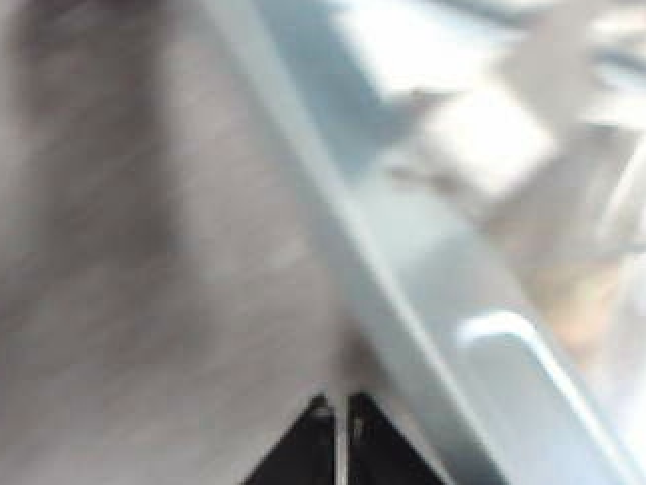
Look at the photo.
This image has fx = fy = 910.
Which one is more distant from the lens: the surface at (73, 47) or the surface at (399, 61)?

The surface at (399, 61).

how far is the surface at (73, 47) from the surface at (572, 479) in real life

0.115 metres.

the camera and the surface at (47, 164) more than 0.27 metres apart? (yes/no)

No.

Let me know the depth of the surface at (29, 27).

0.159 metres.

